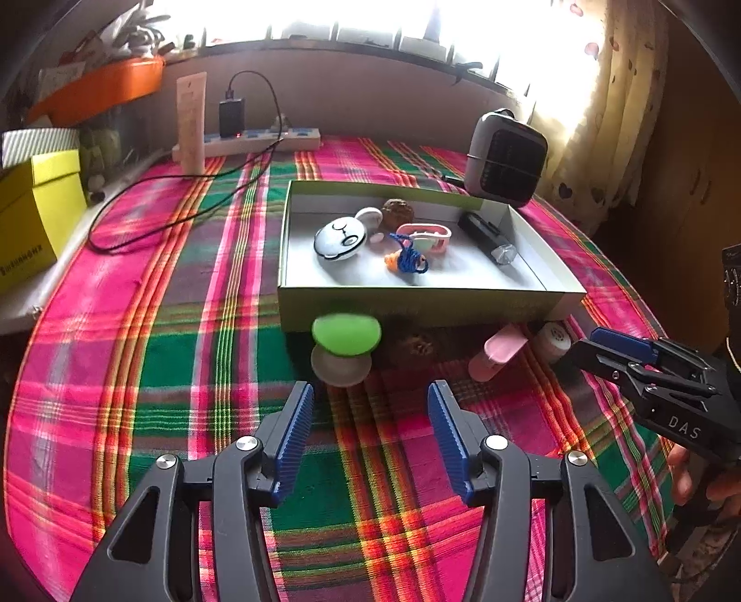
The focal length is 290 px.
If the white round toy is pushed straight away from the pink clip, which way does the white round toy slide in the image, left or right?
Left
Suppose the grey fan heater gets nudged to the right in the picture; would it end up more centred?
No
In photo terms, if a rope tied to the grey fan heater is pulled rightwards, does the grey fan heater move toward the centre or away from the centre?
Away from the centre
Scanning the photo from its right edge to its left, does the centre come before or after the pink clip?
After
